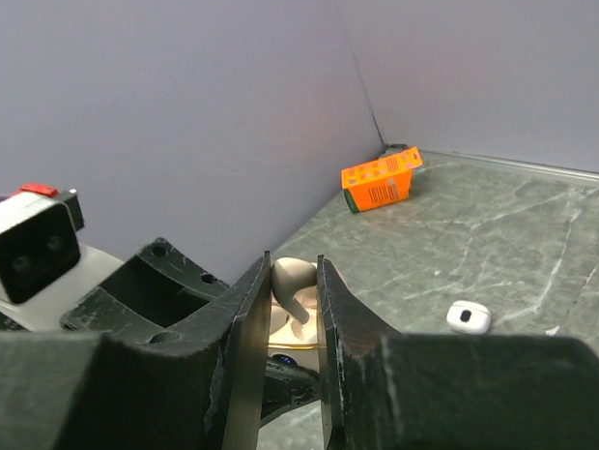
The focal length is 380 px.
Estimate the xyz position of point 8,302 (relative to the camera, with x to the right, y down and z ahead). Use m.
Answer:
(-0.139, 0.037, 0.183)

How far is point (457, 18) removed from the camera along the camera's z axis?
2.074ft

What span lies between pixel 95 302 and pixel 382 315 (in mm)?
472

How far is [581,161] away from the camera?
2.116ft

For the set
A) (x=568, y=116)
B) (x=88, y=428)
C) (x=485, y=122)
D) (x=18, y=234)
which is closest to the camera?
(x=88, y=428)

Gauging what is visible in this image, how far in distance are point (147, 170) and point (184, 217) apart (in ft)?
0.35

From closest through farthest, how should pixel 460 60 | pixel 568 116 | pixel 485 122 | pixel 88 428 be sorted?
pixel 88 428, pixel 568 116, pixel 460 60, pixel 485 122

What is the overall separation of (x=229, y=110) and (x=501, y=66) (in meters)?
0.48

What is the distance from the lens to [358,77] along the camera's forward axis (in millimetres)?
876

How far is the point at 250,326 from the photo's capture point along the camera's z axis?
10.4 centimetres

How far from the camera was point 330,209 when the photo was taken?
2.776 ft

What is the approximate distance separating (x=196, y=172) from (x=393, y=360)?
0.70 meters

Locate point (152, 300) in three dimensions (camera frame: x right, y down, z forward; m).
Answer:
(-0.081, 0.042, 0.211)

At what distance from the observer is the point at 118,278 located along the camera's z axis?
0.677ft

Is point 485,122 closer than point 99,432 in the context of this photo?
No

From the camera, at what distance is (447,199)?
2.363 ft

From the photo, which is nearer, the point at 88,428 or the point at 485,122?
the point at 88,428

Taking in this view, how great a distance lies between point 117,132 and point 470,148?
0.68 metres

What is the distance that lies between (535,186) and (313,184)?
44.4 centimetres

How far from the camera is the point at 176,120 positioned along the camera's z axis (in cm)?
65.0

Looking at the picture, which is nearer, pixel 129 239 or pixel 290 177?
pixel 129 239

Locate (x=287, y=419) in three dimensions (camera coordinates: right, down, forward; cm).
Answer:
(-1.6, 26.6, 52.1)

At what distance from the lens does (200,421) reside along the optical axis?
0.06 meters
